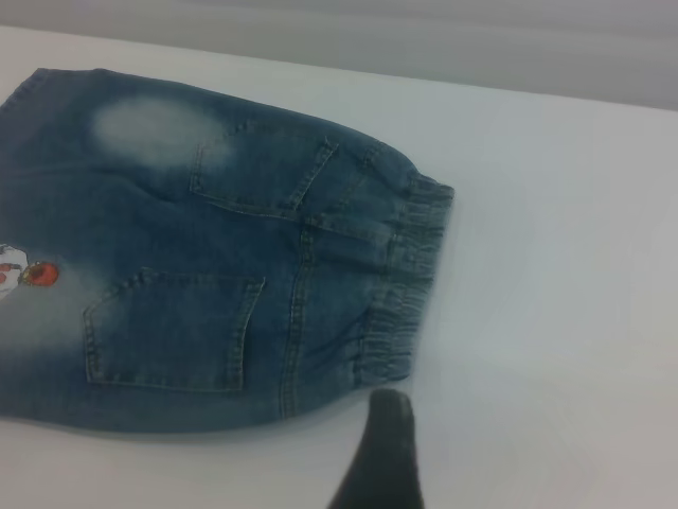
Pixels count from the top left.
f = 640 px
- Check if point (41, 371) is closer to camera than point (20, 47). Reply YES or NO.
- YES
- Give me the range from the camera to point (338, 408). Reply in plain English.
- Maybe 0.486 metres.
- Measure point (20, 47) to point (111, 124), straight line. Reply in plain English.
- Around 0.281 metres, point to point.
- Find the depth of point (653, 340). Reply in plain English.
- It's 0.517 metres away.
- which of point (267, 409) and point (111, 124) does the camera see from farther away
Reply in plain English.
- Point (111, 124) is farther.
